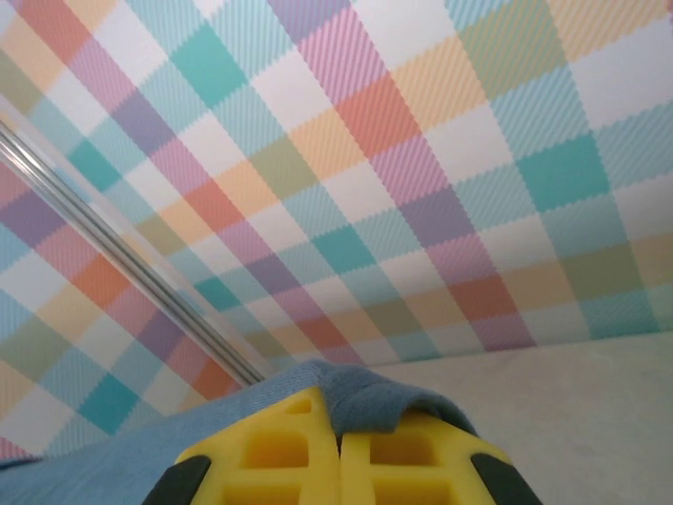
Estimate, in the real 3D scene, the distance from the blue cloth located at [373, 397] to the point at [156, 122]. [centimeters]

69.4 cm.

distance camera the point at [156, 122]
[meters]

0.661 m.

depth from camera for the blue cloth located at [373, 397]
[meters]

0.077 m.

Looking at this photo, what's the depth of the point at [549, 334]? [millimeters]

696 mm.

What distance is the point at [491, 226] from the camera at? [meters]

0.601 m.

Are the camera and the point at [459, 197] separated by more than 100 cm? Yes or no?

No.

